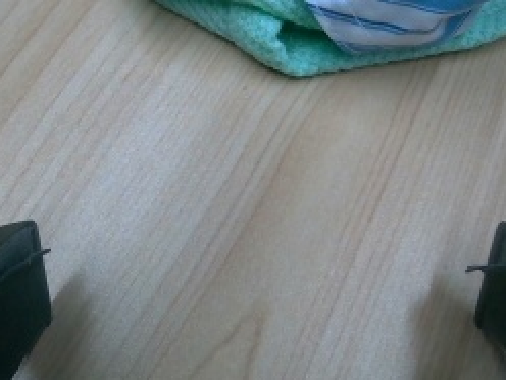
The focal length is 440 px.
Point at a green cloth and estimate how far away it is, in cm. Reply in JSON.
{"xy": [272, 27], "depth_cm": 11.6}
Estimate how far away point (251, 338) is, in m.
0.096
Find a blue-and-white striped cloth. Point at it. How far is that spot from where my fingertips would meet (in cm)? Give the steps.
Where the fingertips would meet: at (268, 253), depth ≈ 11.2 cm
Blue-and-white striped cloth: at (370, 25), depth ≈ 10.7 cm
Ahead = object depth - fingertip depth = 10.7 - 11.2 = -0.5 cm
Right of the fingertips ≈ 2.5 cm
Down from the fingertips ≈ -5.6 cm
Distance = √(ahead² + right² + down²) = √((-0.5)² + 2.5² + (-5.6)²) = 6.2 cm
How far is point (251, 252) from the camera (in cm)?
10.4
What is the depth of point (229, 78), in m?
0.123
